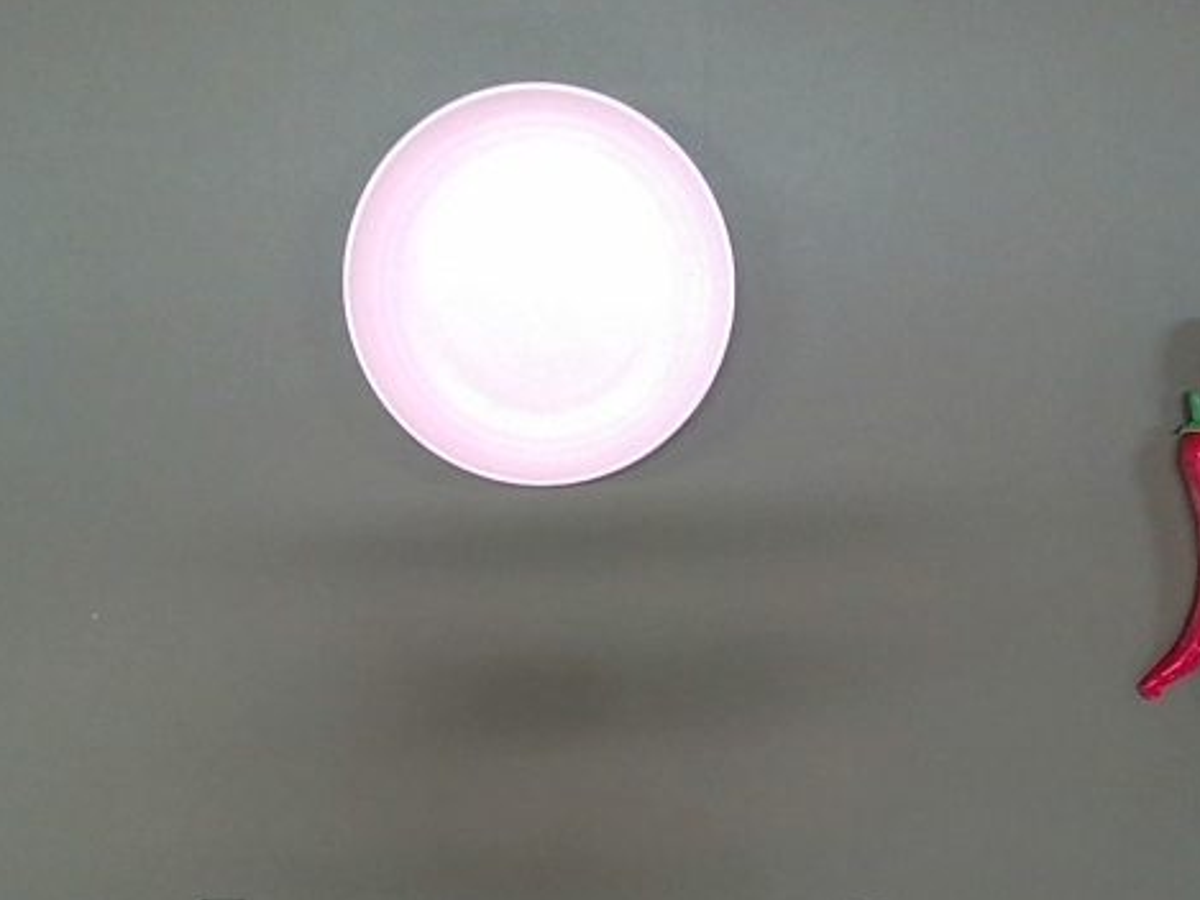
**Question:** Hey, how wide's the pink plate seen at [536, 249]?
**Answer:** 19.5 centimetres

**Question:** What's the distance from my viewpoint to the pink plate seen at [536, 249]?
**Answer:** 50.7 centimetres

